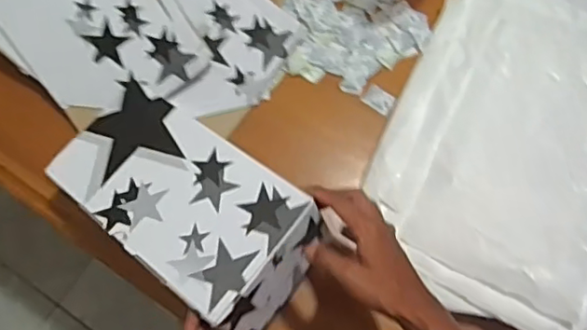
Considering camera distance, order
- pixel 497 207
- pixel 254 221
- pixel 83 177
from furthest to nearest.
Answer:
pixel 497 207
pixel 83 177
pixel 254 221

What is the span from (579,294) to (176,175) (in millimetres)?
464

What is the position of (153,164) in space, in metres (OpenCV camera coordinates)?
(-0.150, -0.003, 0.635)

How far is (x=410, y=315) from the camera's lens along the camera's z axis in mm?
513

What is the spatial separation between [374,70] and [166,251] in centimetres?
37.3

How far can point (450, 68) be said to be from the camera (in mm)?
759

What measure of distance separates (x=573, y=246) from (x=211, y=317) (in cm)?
43.2

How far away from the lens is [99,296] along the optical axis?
1392 millimetres

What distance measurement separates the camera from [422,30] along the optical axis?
2.615ft

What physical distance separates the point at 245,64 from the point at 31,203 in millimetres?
326

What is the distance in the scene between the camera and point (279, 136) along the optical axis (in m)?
0.793

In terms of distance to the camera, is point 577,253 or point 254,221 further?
point 577,253

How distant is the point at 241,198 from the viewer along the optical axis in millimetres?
592

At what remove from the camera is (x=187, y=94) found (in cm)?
76.5

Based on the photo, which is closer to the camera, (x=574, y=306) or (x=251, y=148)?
(x=574, y=306)

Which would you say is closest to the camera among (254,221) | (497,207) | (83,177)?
(254,221)

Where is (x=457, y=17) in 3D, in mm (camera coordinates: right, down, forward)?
(223, -201, 776)

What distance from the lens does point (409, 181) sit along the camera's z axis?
713 millimetres

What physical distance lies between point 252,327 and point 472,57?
1.448 feet

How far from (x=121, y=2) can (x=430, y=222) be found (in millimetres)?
461

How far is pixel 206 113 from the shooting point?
2.528 feet

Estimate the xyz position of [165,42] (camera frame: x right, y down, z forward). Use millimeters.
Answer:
(-161, -155, 728)

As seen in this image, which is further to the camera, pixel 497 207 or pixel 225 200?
pixel 497 207
